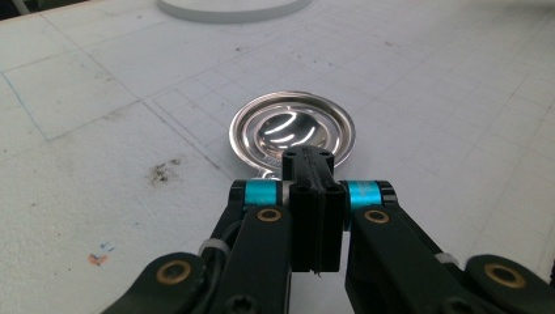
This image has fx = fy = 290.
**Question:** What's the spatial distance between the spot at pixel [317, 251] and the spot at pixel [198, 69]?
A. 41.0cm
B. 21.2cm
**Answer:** B

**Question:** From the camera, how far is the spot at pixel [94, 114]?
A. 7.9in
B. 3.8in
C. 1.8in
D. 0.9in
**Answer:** A

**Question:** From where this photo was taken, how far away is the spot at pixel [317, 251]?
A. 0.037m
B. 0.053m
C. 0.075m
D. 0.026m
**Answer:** C

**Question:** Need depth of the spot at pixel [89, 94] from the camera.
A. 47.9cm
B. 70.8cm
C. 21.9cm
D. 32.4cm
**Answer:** C

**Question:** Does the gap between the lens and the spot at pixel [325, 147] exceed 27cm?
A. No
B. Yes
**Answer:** A

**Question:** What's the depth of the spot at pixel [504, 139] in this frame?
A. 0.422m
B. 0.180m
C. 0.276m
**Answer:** B

